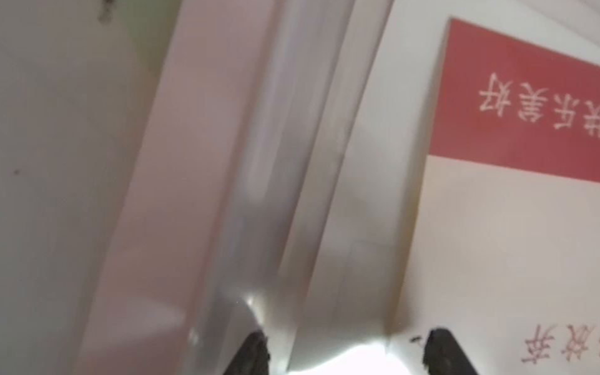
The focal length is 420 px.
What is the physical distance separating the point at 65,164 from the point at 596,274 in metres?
0.150

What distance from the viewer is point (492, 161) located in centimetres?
11.1

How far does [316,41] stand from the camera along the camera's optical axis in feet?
0.295

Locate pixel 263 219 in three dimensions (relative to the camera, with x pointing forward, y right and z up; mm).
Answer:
(97, -7, -6)

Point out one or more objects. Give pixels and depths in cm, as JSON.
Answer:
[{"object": "photo album", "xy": [182, 146], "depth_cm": 8.6}]

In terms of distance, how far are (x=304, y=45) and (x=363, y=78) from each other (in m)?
0.016

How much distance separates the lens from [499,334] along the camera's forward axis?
0.127m

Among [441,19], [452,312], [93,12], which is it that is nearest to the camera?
[93,12]

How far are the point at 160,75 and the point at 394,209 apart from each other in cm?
6.2

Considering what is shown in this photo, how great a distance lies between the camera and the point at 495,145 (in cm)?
11.0

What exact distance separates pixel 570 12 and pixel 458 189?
0.064m

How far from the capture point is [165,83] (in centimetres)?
8.2

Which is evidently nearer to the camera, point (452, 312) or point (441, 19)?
point (441, 19)

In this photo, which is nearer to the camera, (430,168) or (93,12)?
(93,12)

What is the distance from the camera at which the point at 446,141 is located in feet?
0.346

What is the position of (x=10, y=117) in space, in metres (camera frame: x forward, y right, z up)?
(0.077, -0.048, 0.012)

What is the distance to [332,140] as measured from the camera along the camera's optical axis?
3.85 inches

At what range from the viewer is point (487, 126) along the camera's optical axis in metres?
0.108
